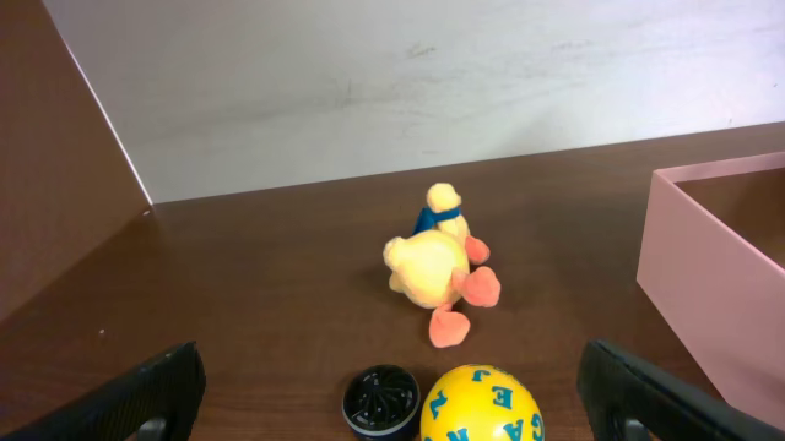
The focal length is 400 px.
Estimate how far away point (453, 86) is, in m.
0.568
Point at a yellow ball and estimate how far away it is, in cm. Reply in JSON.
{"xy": [481, 408], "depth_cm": 20.8}
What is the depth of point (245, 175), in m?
0.676
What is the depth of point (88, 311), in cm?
45.6
